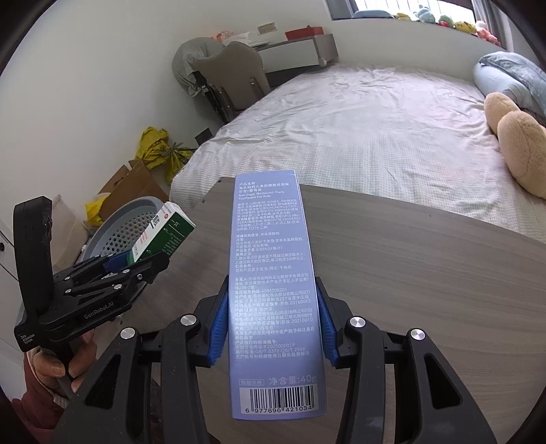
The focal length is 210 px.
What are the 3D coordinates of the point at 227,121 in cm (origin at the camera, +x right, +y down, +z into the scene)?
(-36.9, -85.1, 149.0)

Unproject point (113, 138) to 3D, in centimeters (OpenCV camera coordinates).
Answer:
(-104.6, -59.2, 98.0)

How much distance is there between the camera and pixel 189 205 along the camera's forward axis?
596mm

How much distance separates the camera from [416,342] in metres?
0.058

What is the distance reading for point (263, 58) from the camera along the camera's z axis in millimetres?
1048

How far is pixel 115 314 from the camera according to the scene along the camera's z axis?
109mm

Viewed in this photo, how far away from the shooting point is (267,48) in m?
0.978

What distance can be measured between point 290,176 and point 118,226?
1.516 ft

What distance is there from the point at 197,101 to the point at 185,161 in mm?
597

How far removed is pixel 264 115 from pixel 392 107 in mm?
485

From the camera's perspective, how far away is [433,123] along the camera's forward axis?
0.437 m

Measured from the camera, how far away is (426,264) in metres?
0.161

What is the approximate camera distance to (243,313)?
0.309 ft

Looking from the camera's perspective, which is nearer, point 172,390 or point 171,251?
point 172,390

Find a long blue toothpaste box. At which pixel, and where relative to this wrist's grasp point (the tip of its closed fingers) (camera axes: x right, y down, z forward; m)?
(273, 273), offset (-0.001, -0.014, -0.025)

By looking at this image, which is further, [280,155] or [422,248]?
[280,155]

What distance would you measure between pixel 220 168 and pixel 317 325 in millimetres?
560

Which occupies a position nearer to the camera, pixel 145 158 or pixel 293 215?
pixel 293 215
